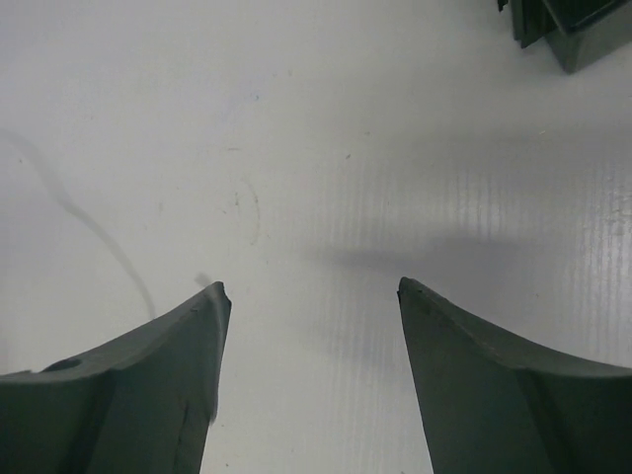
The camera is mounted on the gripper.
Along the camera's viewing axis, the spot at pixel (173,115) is 29 cm out.
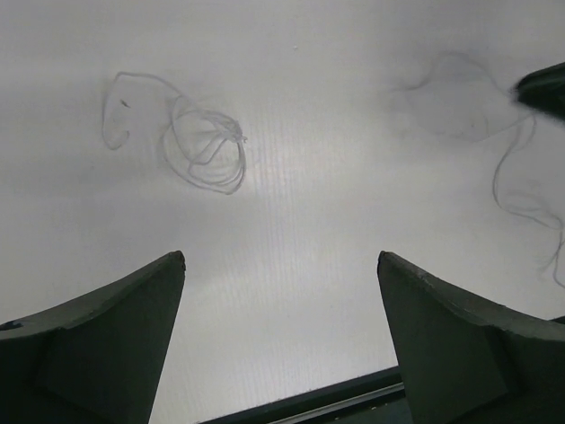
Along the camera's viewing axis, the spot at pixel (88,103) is 24 cm out.
